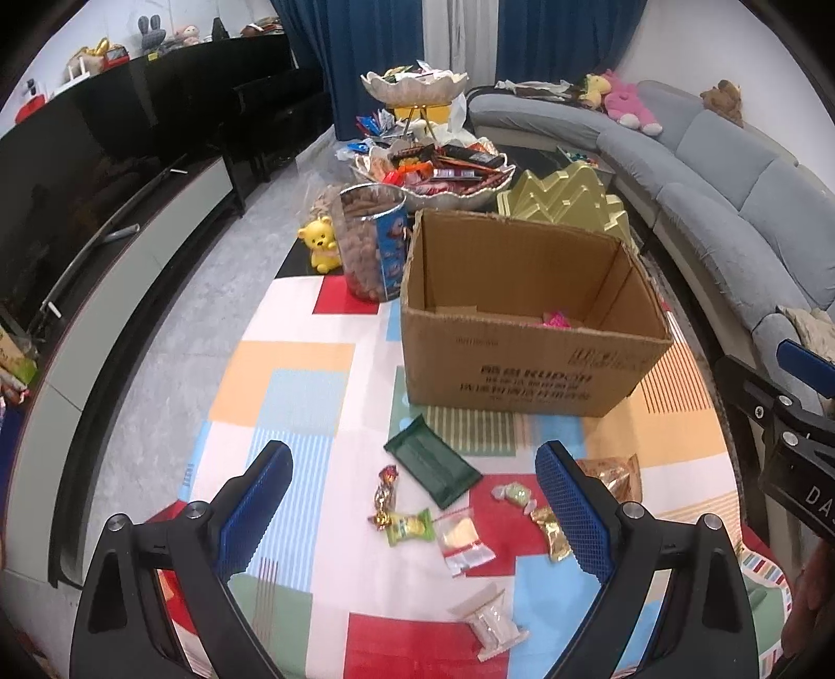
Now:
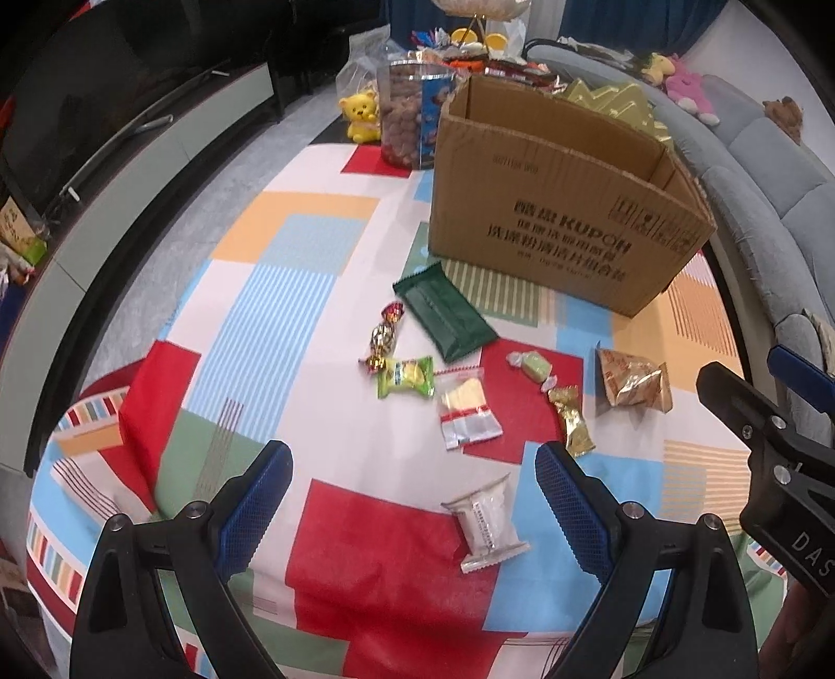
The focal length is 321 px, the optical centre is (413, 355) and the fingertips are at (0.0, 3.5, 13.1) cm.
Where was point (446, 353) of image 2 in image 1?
[440, 500]
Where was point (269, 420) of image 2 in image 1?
[303, 571]
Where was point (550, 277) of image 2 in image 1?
[522, 407]
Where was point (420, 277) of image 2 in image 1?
[406, 432]
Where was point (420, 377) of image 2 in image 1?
[421, 527]
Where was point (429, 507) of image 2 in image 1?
[446, 620]
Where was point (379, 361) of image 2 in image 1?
[385, 519]
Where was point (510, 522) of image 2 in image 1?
[511, 621]
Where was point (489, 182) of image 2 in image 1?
[455, 357]
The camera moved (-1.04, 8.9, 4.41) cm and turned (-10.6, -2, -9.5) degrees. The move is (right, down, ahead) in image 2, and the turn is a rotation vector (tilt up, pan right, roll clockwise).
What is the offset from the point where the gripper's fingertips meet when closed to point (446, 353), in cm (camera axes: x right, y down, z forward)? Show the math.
In image 1: (440, 500)
Lens distortion: too large to triangulate
Depth by eye ≈ 26.0 cm
Right of the camera = (x − centre x) × depth / focal length = (446 − 413) × 26.0 / 321 = 2.7 cm
Down from the camera = (y − centre y) × depth / focal length = (353 − 355) × 26.0 / 321 = -0.2 cm
Offset = (right, down, depth) − fingertips = (2.7, -0.2, 26.0) − (0.0, 3.5, 13.1) = (2.7, -3.7, 12.9) cm
Would closing now pinch that exact spot? no
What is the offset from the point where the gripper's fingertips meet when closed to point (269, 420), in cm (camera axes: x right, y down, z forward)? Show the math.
In image 1: (303, 571)
Lens distortion: too large to triangulate
Depth by eye ≈ 23.9 cm
Right of the camera ≈ -11.8 cm
Down from the camera ≈ 5.3 cm
Offset = (right, down, depth) − fingertips = (-11.8, 5.3, 23.9) − (0.0, 3.5, 13.1) = (-11.8, 1.8, 10.8) cm
Would closing now pinch that exact spot? no
